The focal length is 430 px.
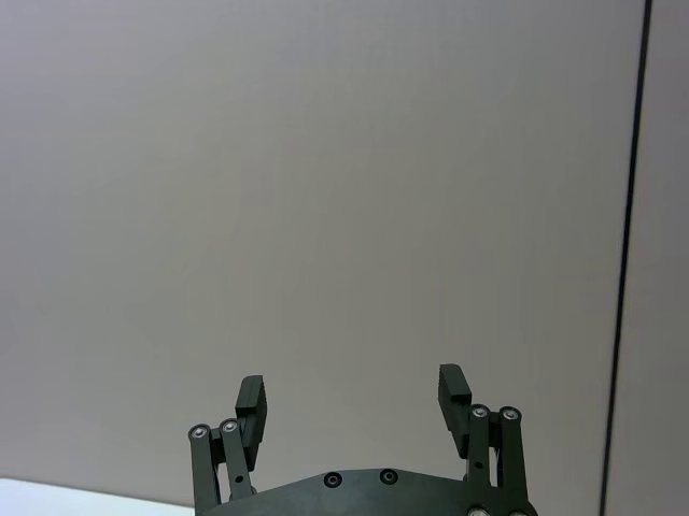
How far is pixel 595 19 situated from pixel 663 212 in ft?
0.41

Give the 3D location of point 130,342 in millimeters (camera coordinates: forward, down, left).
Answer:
(398, 80, 199)

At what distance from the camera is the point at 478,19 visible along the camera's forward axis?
0.27 m

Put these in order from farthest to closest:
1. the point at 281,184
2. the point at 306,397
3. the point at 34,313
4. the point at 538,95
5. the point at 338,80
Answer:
the point at 34,313 > the point at 306,397 > the point at 281,184 > the point at 338,80 > the point at 538,95

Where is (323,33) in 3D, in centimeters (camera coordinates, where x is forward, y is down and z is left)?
(29.2, -15.6, 1.3)

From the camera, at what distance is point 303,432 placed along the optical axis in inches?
14.62

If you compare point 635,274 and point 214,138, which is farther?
point 214,138

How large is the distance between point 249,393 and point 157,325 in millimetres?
275

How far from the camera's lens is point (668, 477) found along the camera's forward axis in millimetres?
299

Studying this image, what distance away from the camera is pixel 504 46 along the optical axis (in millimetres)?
264

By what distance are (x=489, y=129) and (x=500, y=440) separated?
0.21m

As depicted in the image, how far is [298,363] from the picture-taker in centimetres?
35.7

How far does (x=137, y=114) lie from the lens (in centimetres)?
34.4

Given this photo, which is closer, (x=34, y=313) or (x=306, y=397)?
(x=306, y=397)

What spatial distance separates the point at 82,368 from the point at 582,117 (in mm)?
480

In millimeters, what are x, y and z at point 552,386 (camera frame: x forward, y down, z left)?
(306, 93, -153)

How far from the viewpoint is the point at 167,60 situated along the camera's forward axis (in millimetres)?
326

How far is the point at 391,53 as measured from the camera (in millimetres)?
283

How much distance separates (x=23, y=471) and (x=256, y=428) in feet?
1.63

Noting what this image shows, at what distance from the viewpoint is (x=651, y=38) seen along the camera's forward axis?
0.799 ft

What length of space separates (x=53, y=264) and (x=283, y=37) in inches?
11.84

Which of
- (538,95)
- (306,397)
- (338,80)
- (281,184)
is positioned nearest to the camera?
(538,95)
